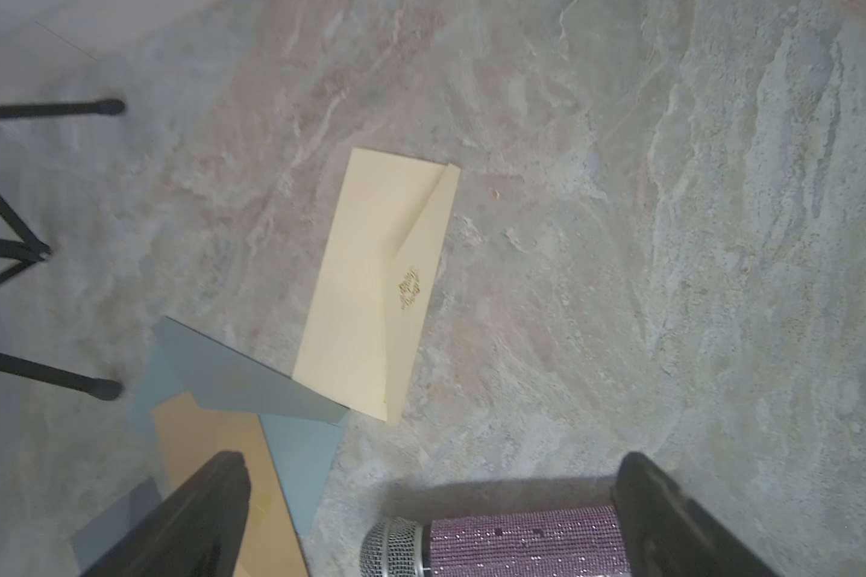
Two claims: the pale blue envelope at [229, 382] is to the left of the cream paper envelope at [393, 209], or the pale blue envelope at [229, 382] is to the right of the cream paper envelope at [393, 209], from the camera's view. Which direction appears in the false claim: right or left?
right
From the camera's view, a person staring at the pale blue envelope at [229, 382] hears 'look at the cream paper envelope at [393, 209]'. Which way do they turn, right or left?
right
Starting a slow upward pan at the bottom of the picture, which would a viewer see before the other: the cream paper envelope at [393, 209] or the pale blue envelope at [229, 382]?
the pale blue envelope
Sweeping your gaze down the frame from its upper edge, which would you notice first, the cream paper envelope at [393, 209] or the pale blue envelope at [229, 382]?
the cream paper envelope
